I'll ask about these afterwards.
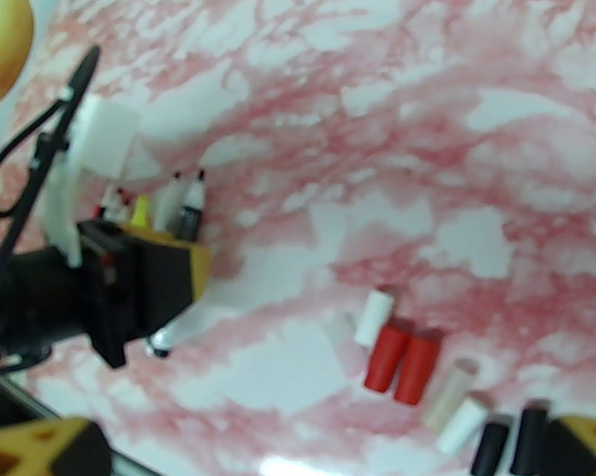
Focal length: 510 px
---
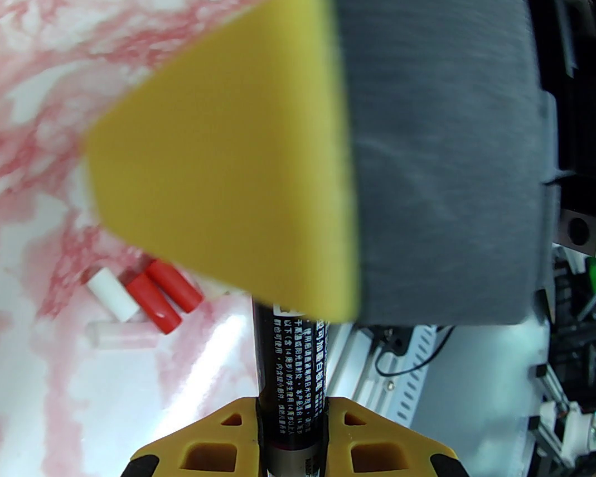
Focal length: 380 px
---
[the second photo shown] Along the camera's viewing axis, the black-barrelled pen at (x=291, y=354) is 69 mm out.
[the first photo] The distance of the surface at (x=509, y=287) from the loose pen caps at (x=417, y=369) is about 68 mm.
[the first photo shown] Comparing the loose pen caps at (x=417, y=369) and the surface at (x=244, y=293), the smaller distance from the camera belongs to the loose pen caps at (x=417, y=369).
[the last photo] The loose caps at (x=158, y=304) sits 204 mm from the camera.
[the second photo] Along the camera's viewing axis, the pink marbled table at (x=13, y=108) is 178 mm out.
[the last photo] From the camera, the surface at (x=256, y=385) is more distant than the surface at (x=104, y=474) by 81 mm.
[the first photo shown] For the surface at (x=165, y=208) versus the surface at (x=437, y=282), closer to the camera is the surface at (x=437, y=282).
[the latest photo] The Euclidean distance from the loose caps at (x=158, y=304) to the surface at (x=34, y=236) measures 86 mm.
